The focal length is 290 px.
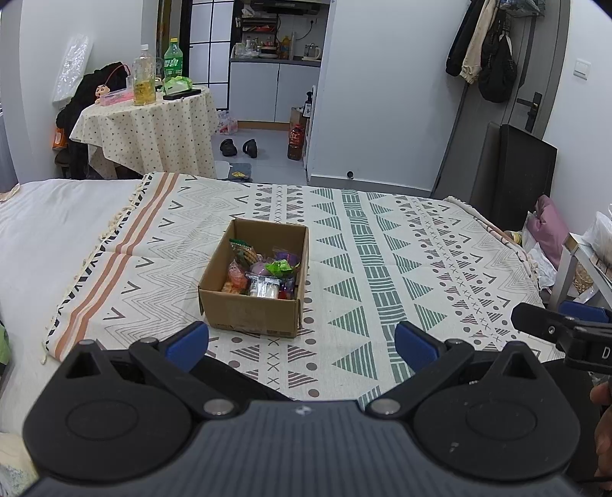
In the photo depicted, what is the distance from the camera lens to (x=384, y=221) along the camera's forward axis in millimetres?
785

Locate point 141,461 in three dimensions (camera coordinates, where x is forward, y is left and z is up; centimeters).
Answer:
(3.7, 3.1, -4.0)

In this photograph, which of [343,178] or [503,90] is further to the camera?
[343,178]

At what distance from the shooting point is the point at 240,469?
0.04 metres

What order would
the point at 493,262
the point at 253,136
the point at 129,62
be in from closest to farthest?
the point at 493,262
the point at 129,62
the point at 253,136

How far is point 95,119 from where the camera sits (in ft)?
2.37

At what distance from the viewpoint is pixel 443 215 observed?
0.84m

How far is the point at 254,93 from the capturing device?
2.50 meters

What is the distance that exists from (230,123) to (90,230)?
7.278 feet

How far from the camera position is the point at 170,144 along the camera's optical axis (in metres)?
0.90

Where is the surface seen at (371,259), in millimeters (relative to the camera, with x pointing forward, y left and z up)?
(653, -163, -9)

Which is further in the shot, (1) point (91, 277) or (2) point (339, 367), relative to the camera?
(1) point (91, 277)

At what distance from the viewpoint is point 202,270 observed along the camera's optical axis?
0.56 meters

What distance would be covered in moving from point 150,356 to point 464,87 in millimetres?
2061

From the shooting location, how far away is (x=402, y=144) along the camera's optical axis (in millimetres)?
1725

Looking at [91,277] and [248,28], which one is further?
[248,28]

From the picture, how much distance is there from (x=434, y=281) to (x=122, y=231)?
78.7 centimetres

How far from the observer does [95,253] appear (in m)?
0.56

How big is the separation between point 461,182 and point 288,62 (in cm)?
196.1

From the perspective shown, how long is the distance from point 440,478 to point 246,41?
3.37 metres

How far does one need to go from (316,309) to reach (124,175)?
120.4 centimetres

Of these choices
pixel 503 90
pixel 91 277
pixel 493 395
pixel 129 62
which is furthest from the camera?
pixel 129 62

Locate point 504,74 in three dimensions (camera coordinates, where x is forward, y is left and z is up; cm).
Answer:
(94.8, -103.2, 92.3)
